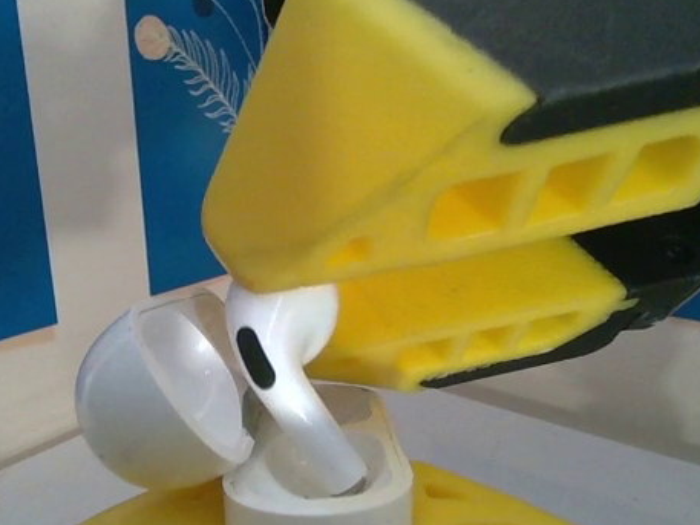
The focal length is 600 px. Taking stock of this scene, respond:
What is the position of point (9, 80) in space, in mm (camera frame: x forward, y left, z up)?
(567, 331, 178)

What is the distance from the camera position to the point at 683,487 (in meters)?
0.578

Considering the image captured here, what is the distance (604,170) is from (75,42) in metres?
0.673

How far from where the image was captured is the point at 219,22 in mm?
777

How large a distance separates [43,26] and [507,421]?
0.653 meters

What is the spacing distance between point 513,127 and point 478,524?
42mm

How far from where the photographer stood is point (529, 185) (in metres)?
0.063

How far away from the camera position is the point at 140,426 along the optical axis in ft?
0.198

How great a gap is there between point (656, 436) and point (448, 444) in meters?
0.256

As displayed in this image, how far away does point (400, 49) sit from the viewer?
0.060m

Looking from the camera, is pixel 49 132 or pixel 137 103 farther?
pixel 137 103

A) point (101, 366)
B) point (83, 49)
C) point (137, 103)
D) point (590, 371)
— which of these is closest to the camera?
point (101, 366)

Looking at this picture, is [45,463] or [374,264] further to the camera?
[45,463]

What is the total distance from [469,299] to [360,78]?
44 millimetres

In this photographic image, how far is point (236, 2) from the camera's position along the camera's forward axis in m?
0.799

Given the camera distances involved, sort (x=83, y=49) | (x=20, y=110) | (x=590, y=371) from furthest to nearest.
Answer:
(x=590, y=371), (x=83, y=49), (x=20, y=110)

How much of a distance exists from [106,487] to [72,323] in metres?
0.192

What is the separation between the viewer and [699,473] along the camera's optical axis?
1.974ft

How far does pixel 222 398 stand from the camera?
0.220ft

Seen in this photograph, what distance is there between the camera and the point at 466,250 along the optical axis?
0.227 feet

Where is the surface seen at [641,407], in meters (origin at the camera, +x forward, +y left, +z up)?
(0.712, -0.336, -0.169)

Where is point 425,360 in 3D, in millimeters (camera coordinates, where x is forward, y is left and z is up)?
(96, -12, -16)
